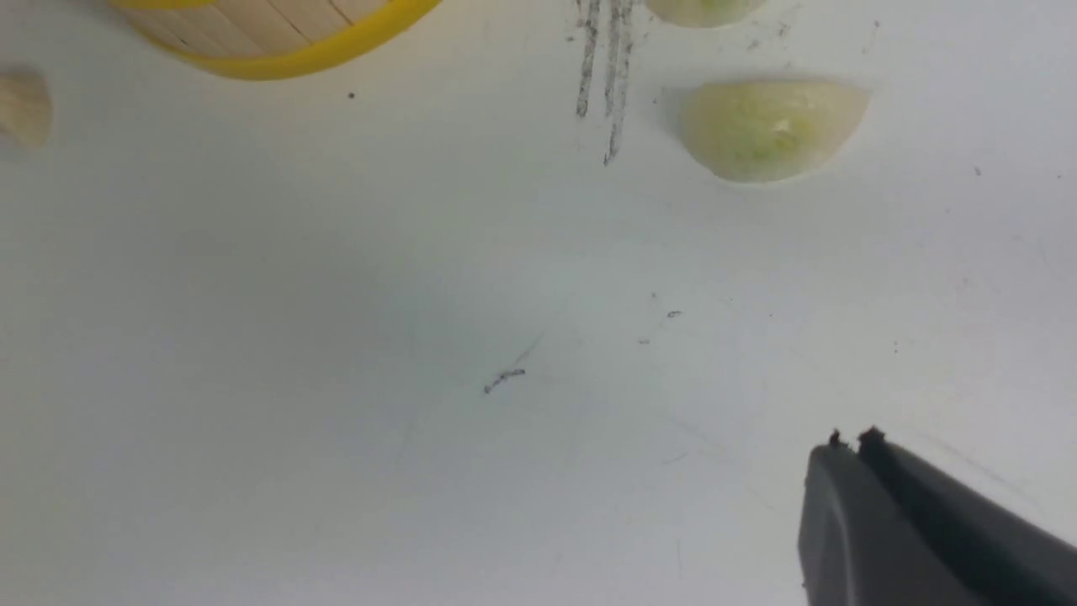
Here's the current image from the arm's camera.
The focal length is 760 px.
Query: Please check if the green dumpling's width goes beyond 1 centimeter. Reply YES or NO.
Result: YES.
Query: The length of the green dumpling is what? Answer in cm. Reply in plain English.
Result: It's 5.4 centimeters long.
